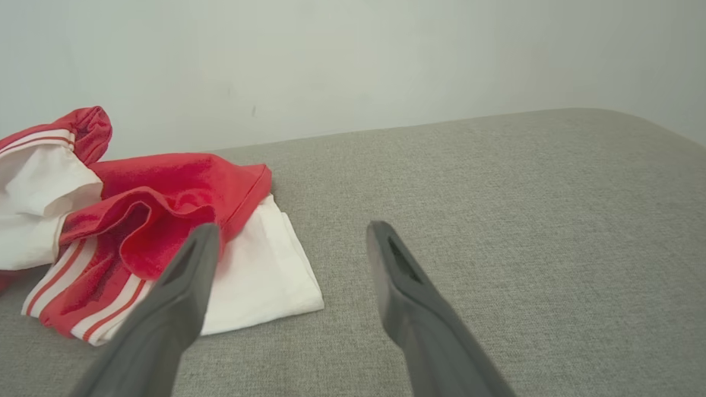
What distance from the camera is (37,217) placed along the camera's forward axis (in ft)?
0.776

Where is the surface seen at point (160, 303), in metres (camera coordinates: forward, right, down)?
(0.075, -0.042, 0.023)

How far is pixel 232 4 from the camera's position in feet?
1.785

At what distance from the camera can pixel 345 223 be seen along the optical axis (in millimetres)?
280

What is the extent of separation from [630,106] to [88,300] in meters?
0.781

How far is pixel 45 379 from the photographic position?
0.180m

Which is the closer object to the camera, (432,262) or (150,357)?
(150,357)

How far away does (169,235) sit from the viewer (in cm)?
23.6

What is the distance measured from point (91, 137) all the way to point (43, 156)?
41mm

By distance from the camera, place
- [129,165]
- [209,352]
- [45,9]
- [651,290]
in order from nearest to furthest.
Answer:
[209,352]
[651,290]
[129,165]
[45,9]

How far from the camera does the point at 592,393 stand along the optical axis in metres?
0.172

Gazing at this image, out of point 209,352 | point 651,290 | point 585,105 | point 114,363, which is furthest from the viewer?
point 585,105

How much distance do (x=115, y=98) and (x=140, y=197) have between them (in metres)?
0.472

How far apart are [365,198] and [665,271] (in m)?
0.191

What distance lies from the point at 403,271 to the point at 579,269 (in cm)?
18.1

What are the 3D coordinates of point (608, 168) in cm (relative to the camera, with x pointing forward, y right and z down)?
(33.6, 21.1, -2.4)

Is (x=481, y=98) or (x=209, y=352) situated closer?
(x=209, y=352)

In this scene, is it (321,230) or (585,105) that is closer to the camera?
(321,230)

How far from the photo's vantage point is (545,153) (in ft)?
1.198

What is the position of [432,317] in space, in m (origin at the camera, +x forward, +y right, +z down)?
(0.079, 0.017, 0.025)

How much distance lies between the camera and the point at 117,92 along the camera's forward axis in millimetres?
582

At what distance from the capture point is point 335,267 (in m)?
0.240

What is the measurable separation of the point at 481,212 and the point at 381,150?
140 millimetres
